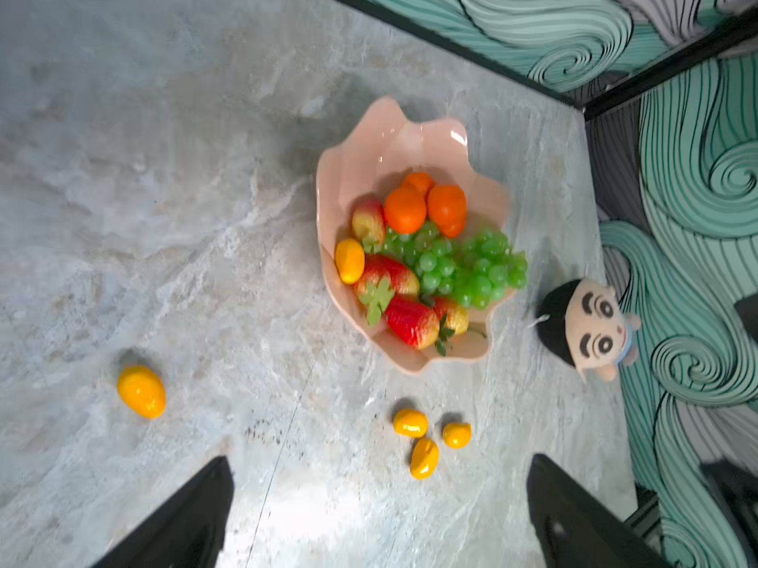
<question>Moving the plush doll only sideways to close the gap with the small yellow-orange oval fruit at x=141, y=389, does it go left or right?</question>
<answer>left</answer>
<question>Tapping the plush doll on its left edge sends it which way, away from the centre or toward the centre of the image?</question>
<answer>away from the centre</answer>
<question>If the plush doll and the small yellow-orange oval fruit at x=141, y=389 were lined up directly in front of the lens without changing how far each is from it, which would stay fully visible, the plush doll or the small yellow-orange oval fruit at x=141, y=389?</question>
<answer>the small yellow-orange oval fruit</answer>
<question>A snug case is made for the small yellow-orange oval fruit at x=141, y=389 and another for the plush doll. Which case should the gripper reach for to store the small yellow-orange oval fruit at x=141, y=389, the bigger box or the smaller box?</question>
<answer>the smaller box</answer>
<question>To stretch a string straight from the camera to one object, which needs the longer string, the small yellow-orange oval fruit at x=141, y=389 or the plush doll?</question>
<answer>the plush doll</answer>
<question>Which of the small yellow-orange oval fruit at x=141, y=389 or the plush doll would leave less free room in a box after being packed?</question>
<answer>the plush doll</answer>
